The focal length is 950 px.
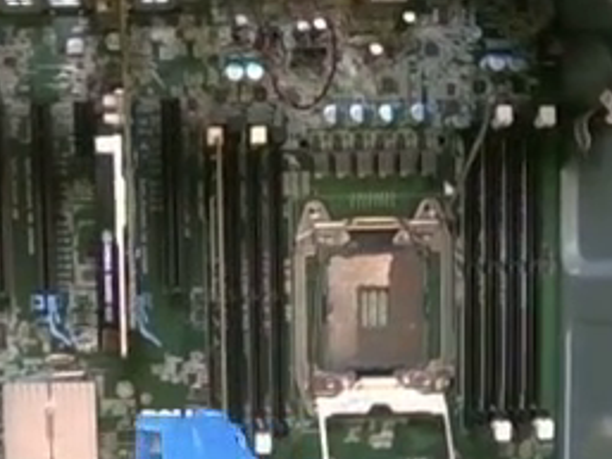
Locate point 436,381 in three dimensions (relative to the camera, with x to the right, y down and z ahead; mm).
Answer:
(63, 75, 475)

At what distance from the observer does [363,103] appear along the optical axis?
477 mm

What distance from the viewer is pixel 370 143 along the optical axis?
47.7cm

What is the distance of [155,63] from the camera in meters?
0.460

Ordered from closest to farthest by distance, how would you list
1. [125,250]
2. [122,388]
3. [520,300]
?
[125,250], [122,388], [520,300]

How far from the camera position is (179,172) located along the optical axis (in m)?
0.456

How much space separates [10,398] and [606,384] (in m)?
0.276

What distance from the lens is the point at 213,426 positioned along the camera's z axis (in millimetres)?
221

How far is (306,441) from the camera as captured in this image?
461 mm

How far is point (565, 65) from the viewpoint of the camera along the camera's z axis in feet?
1.618

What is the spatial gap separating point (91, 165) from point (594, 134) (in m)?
0.234

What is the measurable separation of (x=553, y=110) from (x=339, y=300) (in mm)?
133

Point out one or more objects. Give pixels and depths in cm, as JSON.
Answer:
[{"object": "empty socket", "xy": [367, 291], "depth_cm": 47.2}]

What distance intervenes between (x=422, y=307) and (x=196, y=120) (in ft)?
0.468

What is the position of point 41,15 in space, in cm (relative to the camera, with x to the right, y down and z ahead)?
(-12.6, -10.2, 45.2)

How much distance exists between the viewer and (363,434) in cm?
46.8

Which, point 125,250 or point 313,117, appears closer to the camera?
point 125,250
